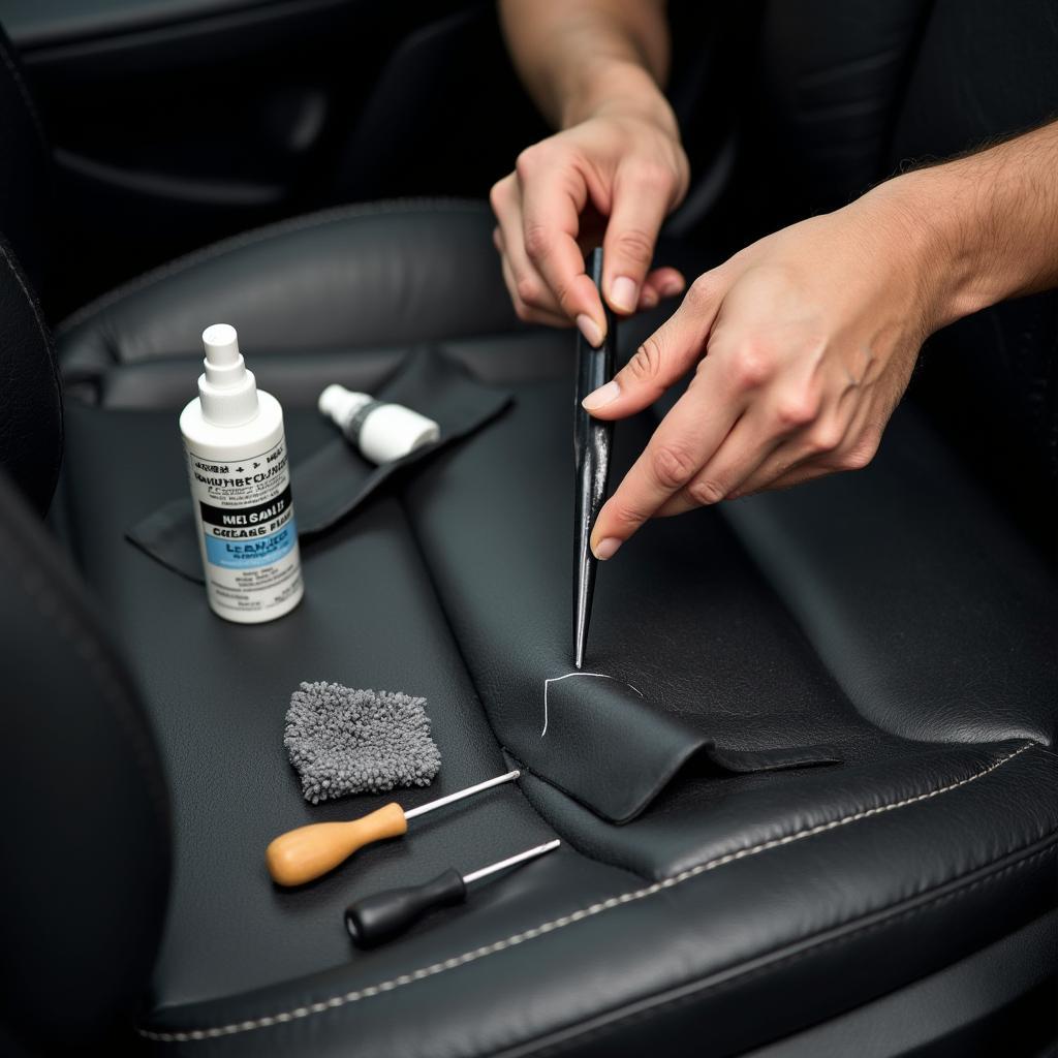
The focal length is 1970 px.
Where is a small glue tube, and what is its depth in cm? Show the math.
Position in the image: (377, 425)
Edges: (319, 402), (431, 443)
Span in pixels = sqrt((431 - 319)**2 + (443 - 402)**2) = 119 px
Actual span ~ 6.7 cm
Distance from the camera = focal length * actual span / span in pixels = 1970 * 6.7 / 119 = 110.9 cm
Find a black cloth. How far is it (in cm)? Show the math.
Position in the image: (342, 463)
Edges: (158, 561), (507, 393)
Span in pixels = sqrt((507 - 158)**2 + (561 - 393)**2) = 387 px
Actual span ~ 21.8 cm
Distance from the camera = focal length * actual span / span in pixels = 1970 * 21.8 / 387 = 111.0 cm
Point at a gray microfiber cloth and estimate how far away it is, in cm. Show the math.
Position in the image: (359, 742)
Edges: (284, 734), (439, 750)
Span in pixels = sqrt((439 - 284)**2 + (750 - 734)**2) = 156 px
Actual span ~ 7.4 cm
Distance from the camera = focal length * actual span / span in pixels = 1970 * 7.4 / 156 = 93.4 cm
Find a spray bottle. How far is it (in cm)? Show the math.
Position in the image: (241, 489)
Edges: (218, 323), (258, 622)
Span in pixels = sqrt((258 - 218)**2 + (622 - 323)**2) = 302 px
Actual span ~ 14.9 cm
Distance from the camera = focal length * actual span / span in pixels = 1970 * 14.9 / 302 = 97.2 cm
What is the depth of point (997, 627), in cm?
102.0
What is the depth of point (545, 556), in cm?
103.9
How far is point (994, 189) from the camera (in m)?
0.974
